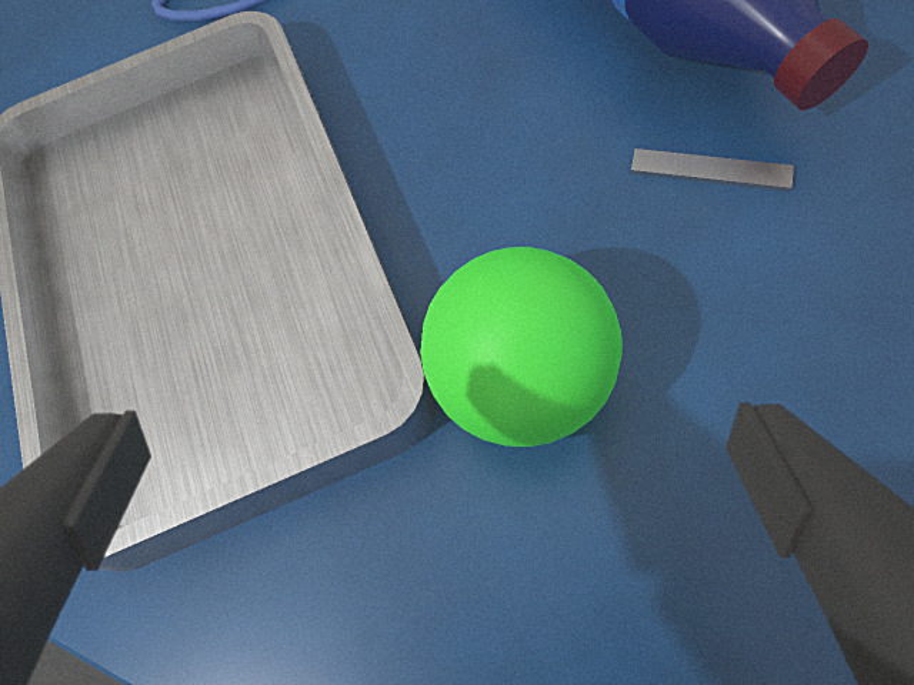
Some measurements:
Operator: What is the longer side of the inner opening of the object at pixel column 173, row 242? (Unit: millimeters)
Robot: About 207mm.
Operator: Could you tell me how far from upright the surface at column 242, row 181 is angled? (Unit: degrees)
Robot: About 90 deg.
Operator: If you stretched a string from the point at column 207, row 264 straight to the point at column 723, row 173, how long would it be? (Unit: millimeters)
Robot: About 219mm.
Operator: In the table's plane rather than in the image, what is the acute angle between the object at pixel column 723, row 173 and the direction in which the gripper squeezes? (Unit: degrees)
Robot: About 15 deg.
